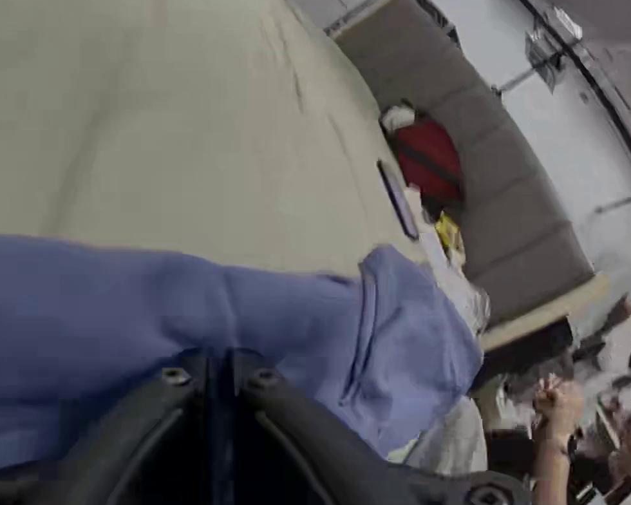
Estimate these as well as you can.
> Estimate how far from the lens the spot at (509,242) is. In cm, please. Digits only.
90.1
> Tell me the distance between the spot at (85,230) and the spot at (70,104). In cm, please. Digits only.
6.2
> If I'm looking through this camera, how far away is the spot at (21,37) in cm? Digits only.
10.6
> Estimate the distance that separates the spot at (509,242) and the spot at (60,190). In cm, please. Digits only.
99.8
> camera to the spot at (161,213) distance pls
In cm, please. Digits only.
15.2
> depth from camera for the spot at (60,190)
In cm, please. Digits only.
10.8
